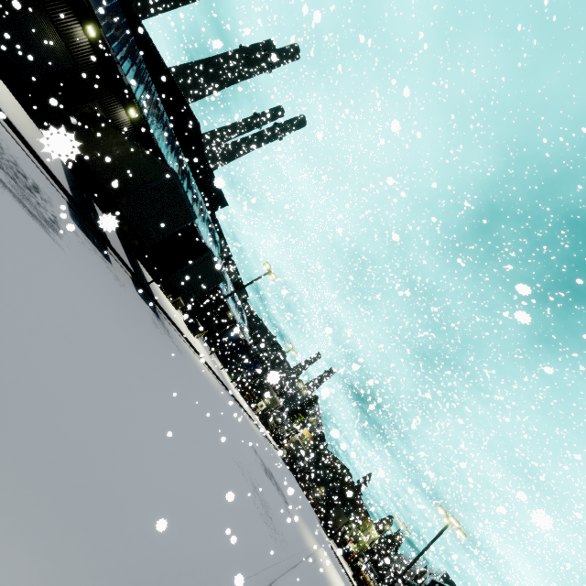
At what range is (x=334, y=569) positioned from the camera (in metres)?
24.8

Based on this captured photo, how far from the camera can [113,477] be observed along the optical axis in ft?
15.3

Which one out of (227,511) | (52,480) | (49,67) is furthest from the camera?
(49,67)

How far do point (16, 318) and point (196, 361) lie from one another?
59.9ft

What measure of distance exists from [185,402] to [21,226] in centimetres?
796

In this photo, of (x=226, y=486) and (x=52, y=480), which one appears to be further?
(x=226, y=486)

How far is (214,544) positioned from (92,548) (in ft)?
13.9

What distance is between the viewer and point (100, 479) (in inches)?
171

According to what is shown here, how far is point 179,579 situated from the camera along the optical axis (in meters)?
4.70

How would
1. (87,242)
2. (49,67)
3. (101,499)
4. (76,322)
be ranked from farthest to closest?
(49,67)
(87,242)
(76,322)
(101,499)

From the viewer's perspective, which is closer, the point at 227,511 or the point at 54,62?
the point at 227,511

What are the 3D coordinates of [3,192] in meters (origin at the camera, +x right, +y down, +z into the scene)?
(-6.99, -2.42, 7.06)

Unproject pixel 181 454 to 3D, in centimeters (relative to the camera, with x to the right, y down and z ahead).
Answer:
(-305, 443, 802)

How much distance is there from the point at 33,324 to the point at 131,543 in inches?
150

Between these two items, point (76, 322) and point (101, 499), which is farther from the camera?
point (76, 322)

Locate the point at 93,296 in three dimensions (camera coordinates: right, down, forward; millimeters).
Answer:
(-6027, 97, 8867)

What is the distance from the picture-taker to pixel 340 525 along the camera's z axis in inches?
1827

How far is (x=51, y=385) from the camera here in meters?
4.56

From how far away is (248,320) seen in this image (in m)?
57.4

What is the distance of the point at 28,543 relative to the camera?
2.82 metres

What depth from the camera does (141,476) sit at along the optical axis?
544 cm

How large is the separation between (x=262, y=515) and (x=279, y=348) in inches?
1857

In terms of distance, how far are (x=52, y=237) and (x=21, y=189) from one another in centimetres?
156
